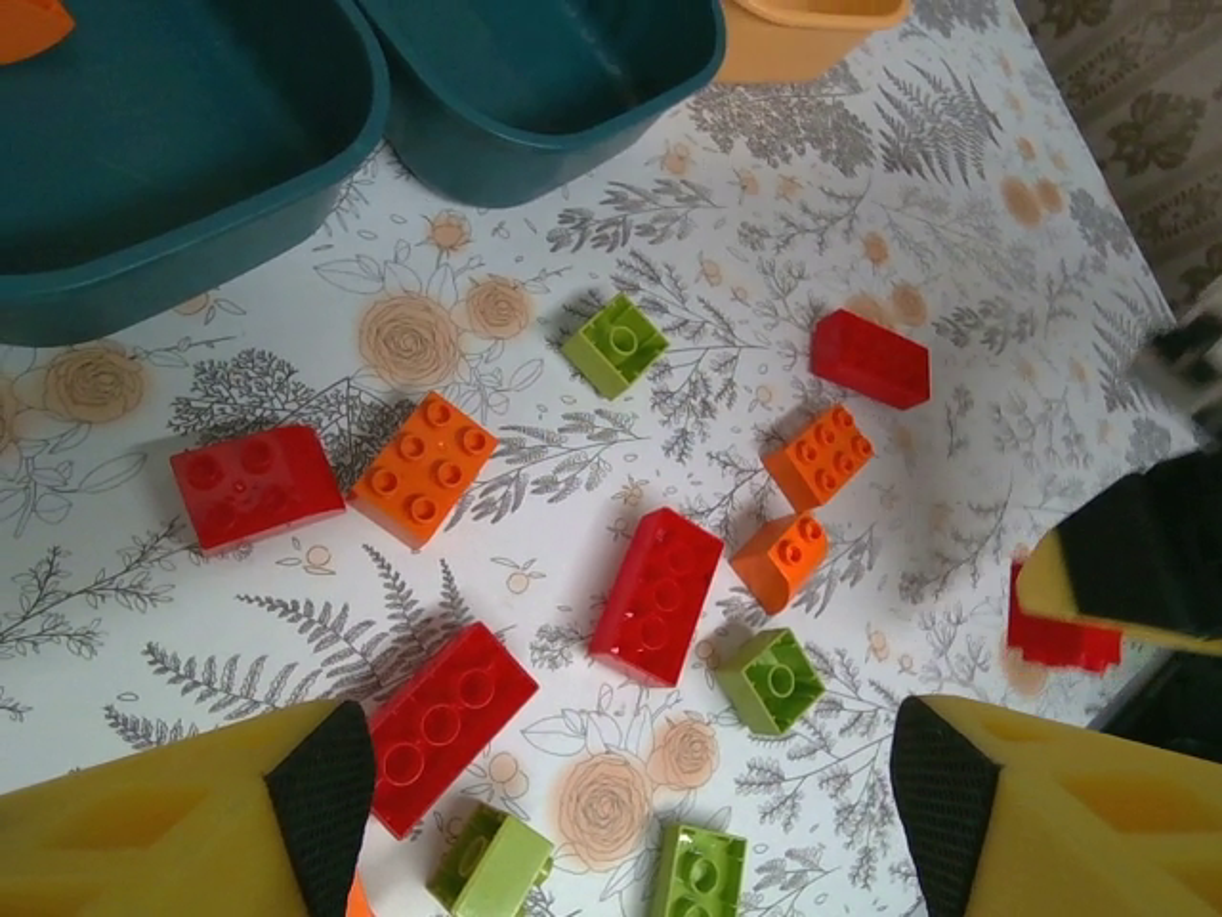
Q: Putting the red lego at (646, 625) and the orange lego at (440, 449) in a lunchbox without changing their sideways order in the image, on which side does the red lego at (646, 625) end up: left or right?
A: right
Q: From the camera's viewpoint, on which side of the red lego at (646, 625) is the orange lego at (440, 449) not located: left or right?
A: right
